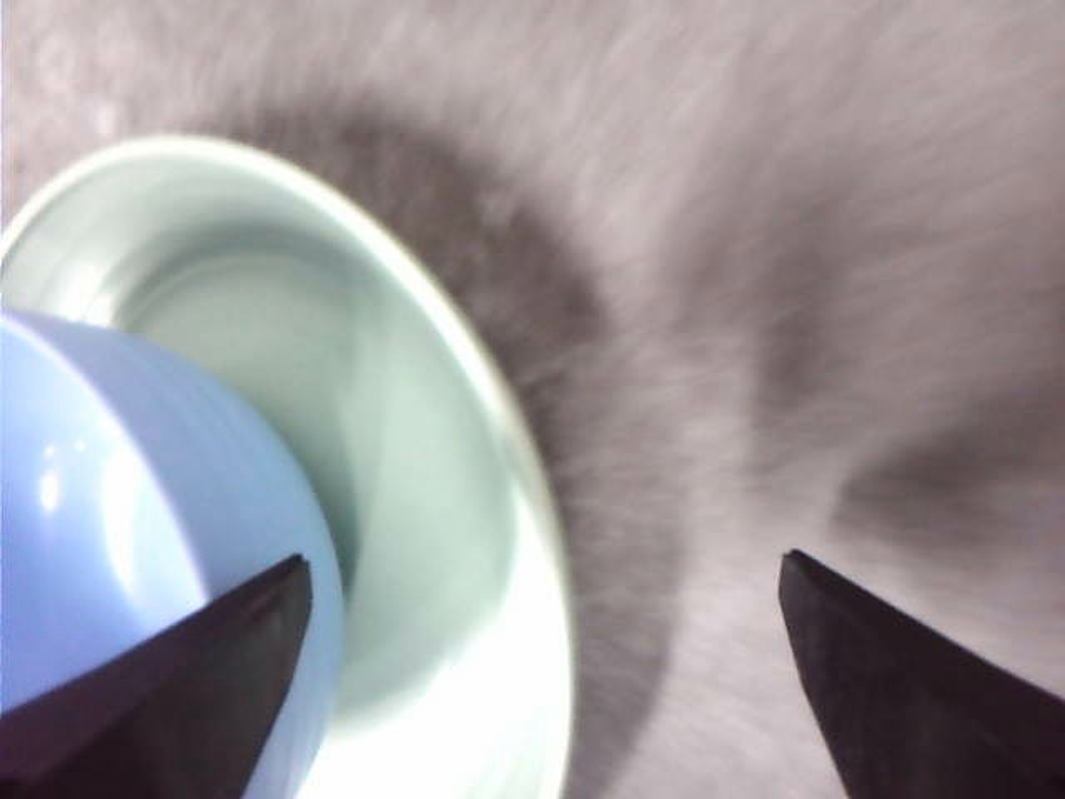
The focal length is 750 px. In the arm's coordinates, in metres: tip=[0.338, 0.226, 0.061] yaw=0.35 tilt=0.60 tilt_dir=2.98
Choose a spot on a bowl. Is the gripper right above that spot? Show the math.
Bowl: pixel (97, 528)
Spot straight below the gripper: (632, 533)
Gap right in the picture ≈ -0.138 m
Gap up in the picture ≈ -0.013 m
Picture right, in the arm's axes = (cos(yaw), sin(yaw)) = (cos(0.35), sin(0.35)) = (0.939, 0.343)
Picture up, in the arm's axes = (-sin(yaw), cos(yaw)) = (-0.343, 0.939)
Move = gap right × picture right + gap up × picture up = -0.138 × (0.939, 0.343) + (-0.013) × (-0.343, 0.939) = (-0.125, -0.060) m
Goal = tip + move = (0.338, 0.226) + (-0.125, -0.060) = (0.213, 0.166) m
Length of the move = √((-0.125)² + (-0.060)²) = 0.139 m
Lined up (within 0.02 m)? 0.139 ≥ 0.02, so no
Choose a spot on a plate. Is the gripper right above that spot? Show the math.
Plate: pixel (205, 248)
Spot straight below the gripper: (632, 533)
Gap right in the picture ≈ -0.119 m
Gap up in the picture ≈ 0.061 m
Picture right, in the arm's axes = (cos(yaw), sin(yaw)) = (cos(0.35), sin(0.35)) = (0.939, 0.343)
Picture up, in the arm's axes = (-sin(yaw), cos(yaw)) = (-0.343, 0.939)
Move = gap right × picture right + gap up × picture up = -0.119 × (0.939, 0.343) + 0.061 × (-0.343, 0.939) = (-0.133, 0.016) m
Goal = tip + move = (0.338, 0.226) + (-0.133, 0.016) = (0.205, 0.242) m
Length of the move = √((-0.133)² + 0.016²) = 0.134 m
Lined up (within 0.02 m)? 0.134 ≥ 0.02, so no
